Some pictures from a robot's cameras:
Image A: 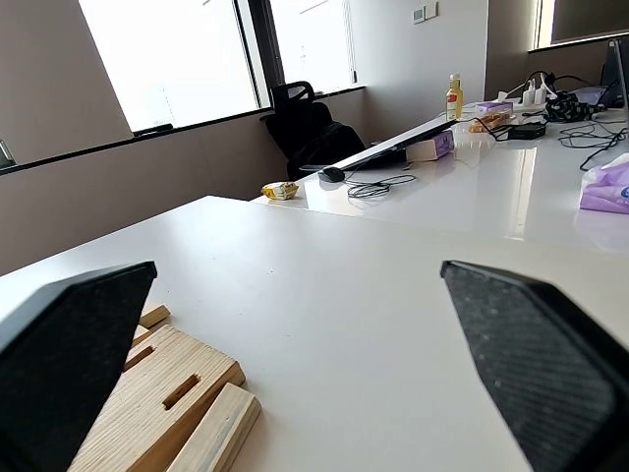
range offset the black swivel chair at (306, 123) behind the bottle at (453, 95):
55 centimetres.
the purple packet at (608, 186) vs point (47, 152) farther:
Point (47, 152).
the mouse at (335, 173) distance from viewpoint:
88 centimetres.
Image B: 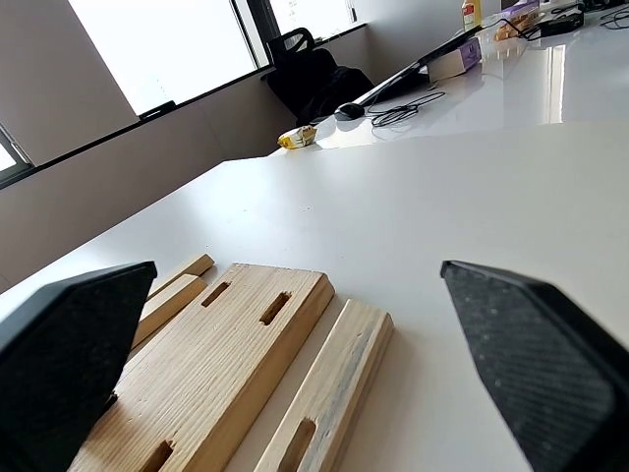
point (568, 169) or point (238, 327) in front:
Point (238, 327).
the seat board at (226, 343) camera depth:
24 centimetres.
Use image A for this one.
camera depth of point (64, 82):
122 centimetres.
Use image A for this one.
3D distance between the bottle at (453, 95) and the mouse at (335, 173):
83 centimetres.
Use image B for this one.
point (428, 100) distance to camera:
70 centimetres.
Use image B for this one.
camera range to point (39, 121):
117 centimetres.
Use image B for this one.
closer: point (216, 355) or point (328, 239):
Point (216, 355).
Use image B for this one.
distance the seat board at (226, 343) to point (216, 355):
1 centimetre.
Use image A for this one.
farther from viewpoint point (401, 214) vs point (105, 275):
Point (401, 214).
